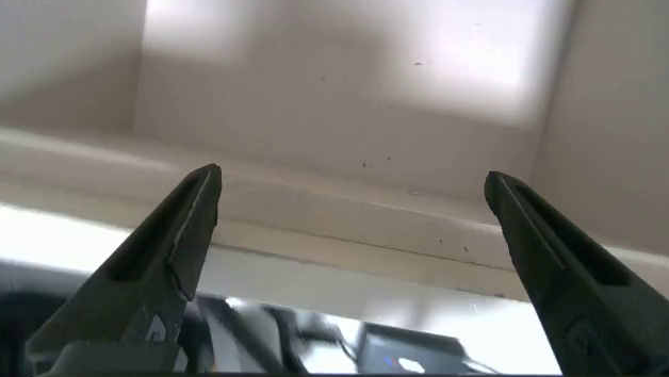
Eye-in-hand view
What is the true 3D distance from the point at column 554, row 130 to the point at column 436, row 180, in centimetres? Estimated: 9.3 centimeters.
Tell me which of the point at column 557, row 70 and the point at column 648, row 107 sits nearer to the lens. the point at column 648, row 107
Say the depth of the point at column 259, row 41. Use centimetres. 25.3 centimeters from the camera.
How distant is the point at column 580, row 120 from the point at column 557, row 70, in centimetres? Around 4.9 centimeters, point to point.
